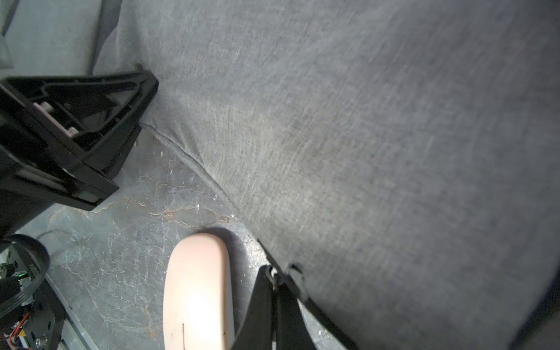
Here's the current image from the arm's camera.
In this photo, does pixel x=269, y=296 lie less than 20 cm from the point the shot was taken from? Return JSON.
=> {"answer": true}
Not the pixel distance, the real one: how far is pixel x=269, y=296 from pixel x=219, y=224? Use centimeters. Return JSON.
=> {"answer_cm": 9.4}
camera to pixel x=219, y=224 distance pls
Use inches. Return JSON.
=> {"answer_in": 6.2}
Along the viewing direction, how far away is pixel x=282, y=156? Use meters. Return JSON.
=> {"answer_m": 0.083}
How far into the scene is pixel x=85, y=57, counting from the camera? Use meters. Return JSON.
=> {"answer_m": 0.216}
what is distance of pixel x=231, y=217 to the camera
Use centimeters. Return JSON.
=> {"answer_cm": 15.4}
